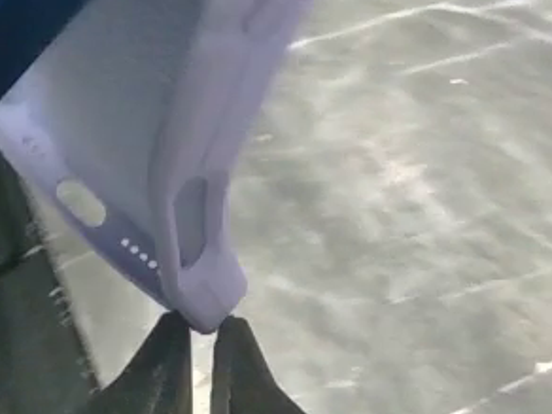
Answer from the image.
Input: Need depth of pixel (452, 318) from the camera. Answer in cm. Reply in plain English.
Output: The camera sees pixel (452, 318) at a depth of 33.4 centimetres.
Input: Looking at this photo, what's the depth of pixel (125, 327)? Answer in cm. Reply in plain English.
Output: Along the camera's viewing axis, pixel (125, 327) is 37.1 centimetres out.
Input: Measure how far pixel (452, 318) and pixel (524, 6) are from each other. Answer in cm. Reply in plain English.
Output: The distance from pixel (452, 318) to pixel (524, 6) is 14.4 centimetres.
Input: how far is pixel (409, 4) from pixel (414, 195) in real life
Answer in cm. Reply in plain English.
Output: From pixel (414, 195) to pixel (409, 4) it is 9.4 centimetres.
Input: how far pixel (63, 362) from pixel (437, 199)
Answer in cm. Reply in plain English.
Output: distance from pixel (63, 362) to pixel (437, 199) is roughly 18.3 centimetres
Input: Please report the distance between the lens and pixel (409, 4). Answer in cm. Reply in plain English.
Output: The camera sees pixel (409, 4) at a depth of 38.5 centimetres.
